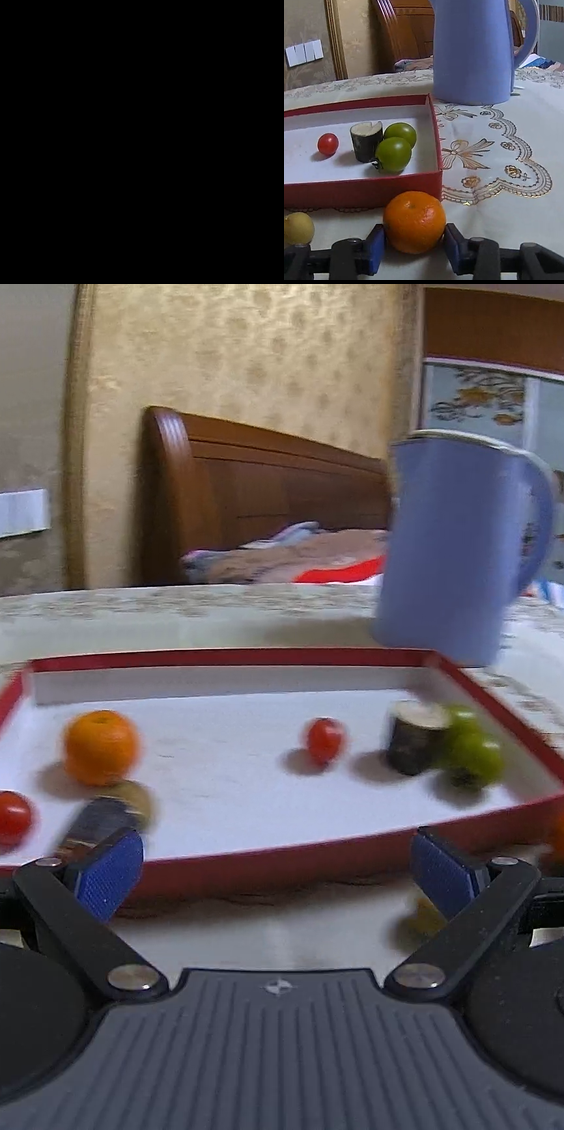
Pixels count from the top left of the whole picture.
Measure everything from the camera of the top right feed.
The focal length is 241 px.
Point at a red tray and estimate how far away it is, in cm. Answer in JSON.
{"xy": [344, 189], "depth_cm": 18.3}
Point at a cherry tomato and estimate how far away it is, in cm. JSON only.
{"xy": [328, 143], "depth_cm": 26.3}
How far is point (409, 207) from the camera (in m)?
0.14
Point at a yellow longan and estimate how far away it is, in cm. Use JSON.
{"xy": [297, 227], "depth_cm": 15.8}
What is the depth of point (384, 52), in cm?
116.9
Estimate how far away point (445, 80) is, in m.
0.40
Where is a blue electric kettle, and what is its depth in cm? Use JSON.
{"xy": [473, 38], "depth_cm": 33.6}
